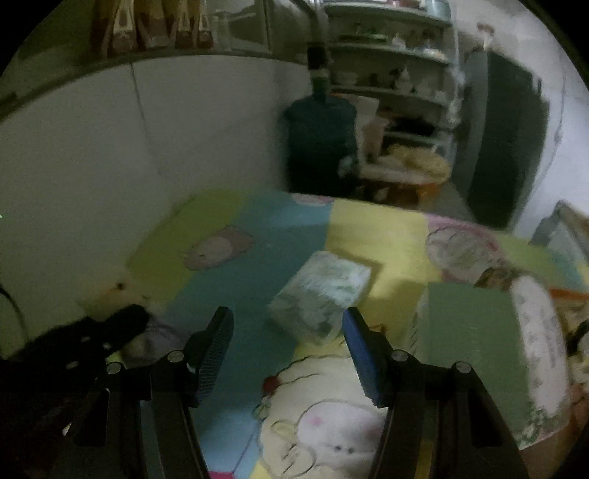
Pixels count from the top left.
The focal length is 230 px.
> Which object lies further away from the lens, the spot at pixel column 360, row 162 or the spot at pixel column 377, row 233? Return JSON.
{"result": "spot at pixel column 360, row 162"}
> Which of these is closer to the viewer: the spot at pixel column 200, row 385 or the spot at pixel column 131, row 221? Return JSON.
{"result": "spot at pixel column 200, row 385"}
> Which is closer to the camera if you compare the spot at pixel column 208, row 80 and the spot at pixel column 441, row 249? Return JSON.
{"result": "spot at pixel column 441, row 249"}
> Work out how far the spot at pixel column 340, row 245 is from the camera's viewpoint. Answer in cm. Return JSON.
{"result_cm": 23.7}
